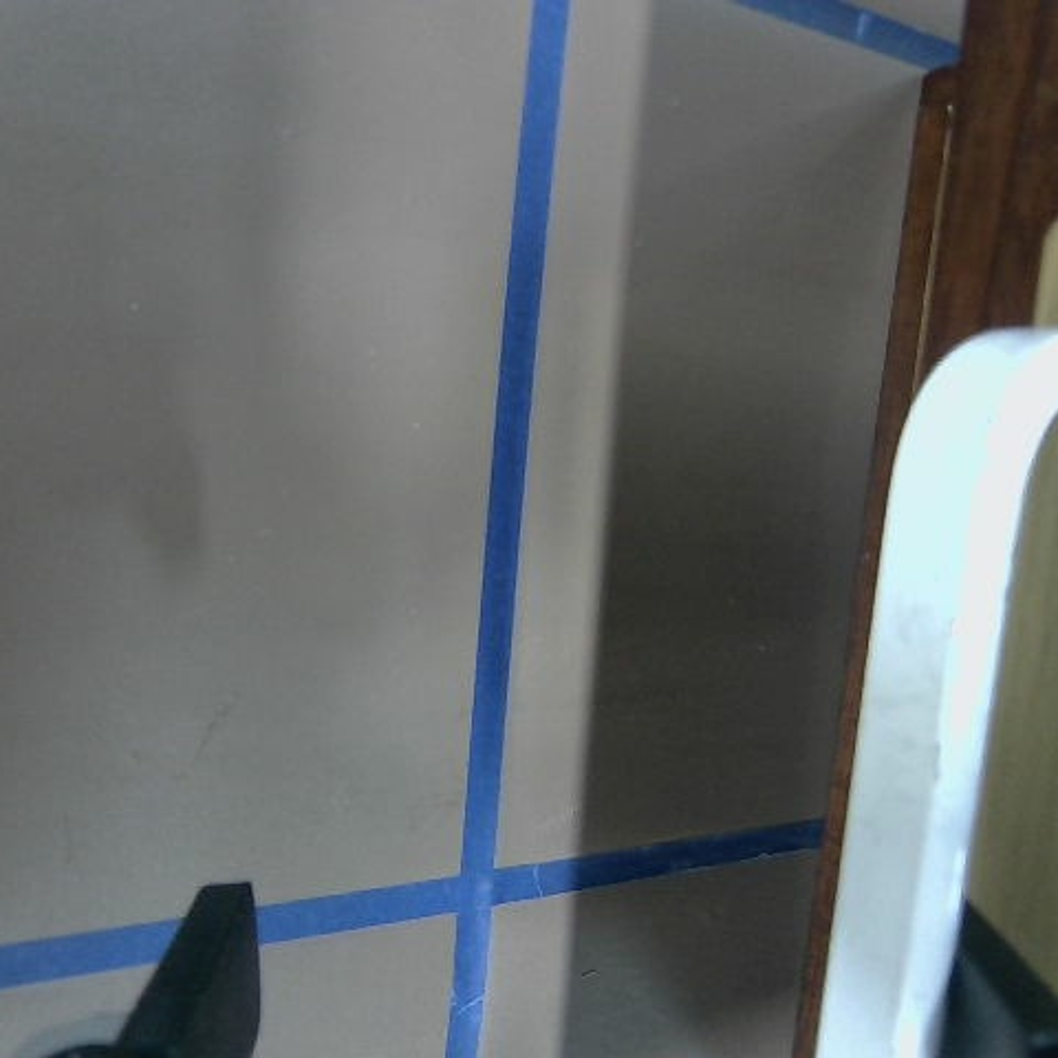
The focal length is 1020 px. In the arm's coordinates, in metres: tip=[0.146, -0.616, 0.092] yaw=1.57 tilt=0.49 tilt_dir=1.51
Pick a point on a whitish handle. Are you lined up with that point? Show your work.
Whitish handle: at (940, 706)
Going straight down, the gripper lands at: (346, 727)
Offset right in the picture ≈ 0.020 m
Offset up in the picture ≈ 0.042 m
Picture right, in the arm's axes = (cos(yaw), sin(yaw)) = (cos(1.57), sin(1.57)) = (0.001, 1.000)
Picture up, in the arm's axes = (-sin(yaw), cos(yaw)) = (-1.000, 0.001)
Move = offset right * picture right + offset up * picture up = 0.020 * (0.001, 1.000) + 0.042 * (-1.000, 0.001) = (-0.042, 0.020) m
Goal = tip + move = (0.146, -0.616) + (-0.042, 0.020) = (0.104, -0.596) m
Length of the move = sqrt((-0.042)^2 + 0.020^2) = 0.047 m
Lined up (within 0.02 m)? 0.047 >= 0.02, so no
